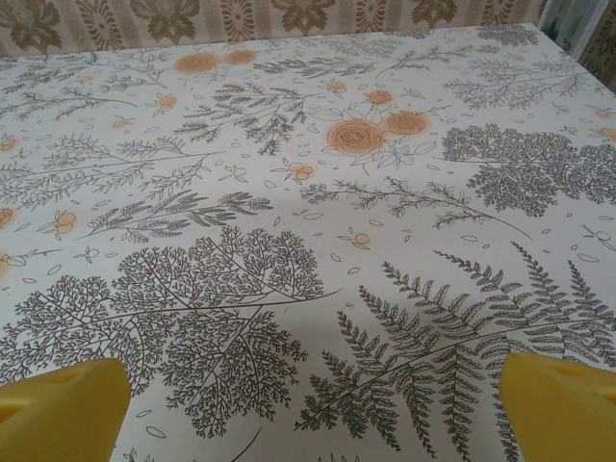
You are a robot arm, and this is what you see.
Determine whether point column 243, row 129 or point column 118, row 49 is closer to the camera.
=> point column 243, row 129
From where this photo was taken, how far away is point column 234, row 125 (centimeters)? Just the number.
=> 28.1
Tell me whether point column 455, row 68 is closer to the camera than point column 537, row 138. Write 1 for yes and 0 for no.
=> 0
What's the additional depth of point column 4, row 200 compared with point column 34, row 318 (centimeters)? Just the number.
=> 5.4
